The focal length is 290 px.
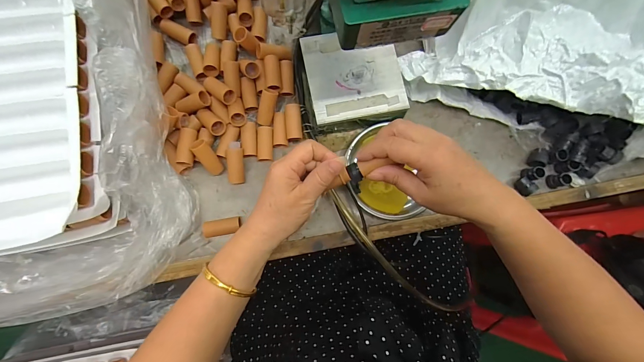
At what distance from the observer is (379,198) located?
395 mm

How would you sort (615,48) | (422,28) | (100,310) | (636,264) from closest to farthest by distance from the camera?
(422,28), (615,48), (636,264), (100,310)

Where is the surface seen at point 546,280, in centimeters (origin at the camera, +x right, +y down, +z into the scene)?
(19.6, 8.6, 25.0)

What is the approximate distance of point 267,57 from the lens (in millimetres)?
390

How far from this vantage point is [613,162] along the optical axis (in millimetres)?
384

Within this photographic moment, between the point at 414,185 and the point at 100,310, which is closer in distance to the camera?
the point at 414,185

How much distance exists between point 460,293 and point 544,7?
1.343ft

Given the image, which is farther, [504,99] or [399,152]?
[504,99]

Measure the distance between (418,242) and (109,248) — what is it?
424 millimetres

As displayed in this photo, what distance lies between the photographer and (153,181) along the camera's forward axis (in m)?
0.332

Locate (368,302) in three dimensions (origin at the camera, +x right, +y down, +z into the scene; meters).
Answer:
(0.067, 0.174, 0.408)

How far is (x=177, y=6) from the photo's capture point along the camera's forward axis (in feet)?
1.296

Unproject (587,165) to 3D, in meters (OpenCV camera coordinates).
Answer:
(0.371, -0.021, 0.400)

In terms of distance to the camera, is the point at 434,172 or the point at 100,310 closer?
the point at 434,172

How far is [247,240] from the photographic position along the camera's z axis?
0.271 meters

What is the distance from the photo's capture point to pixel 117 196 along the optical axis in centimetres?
30.1

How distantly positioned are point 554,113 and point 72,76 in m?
0.568

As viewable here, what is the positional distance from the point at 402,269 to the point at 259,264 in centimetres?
27.2

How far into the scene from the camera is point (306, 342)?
1.125ft

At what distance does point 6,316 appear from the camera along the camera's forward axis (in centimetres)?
30.2

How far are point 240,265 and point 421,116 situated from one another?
0.320 m

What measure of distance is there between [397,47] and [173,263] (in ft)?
1.443

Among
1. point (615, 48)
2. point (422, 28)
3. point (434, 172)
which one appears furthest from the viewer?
point (615, 48)
